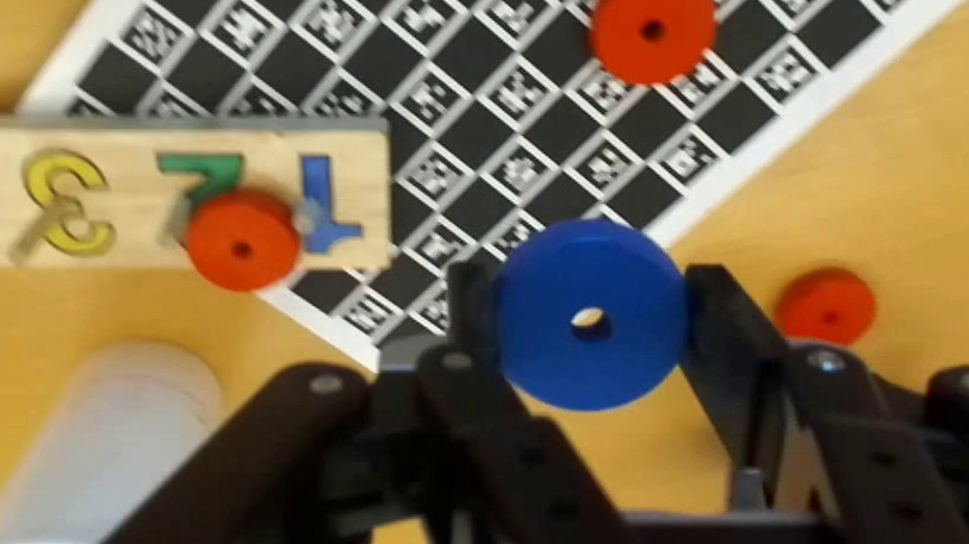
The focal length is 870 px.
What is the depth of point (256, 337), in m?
0.35
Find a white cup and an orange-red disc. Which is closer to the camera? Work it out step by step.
White cup: at (134, 419), depth: about 31.2 cm
Orange-red disc: at (240, 235), depth: about 27.9 cm
Depths: 27.9 < 31.2
Closer to the camera: orange-red disc
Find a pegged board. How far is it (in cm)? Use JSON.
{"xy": [6, 163], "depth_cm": 27.7}
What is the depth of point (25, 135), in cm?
27.3
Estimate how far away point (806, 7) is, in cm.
26.7
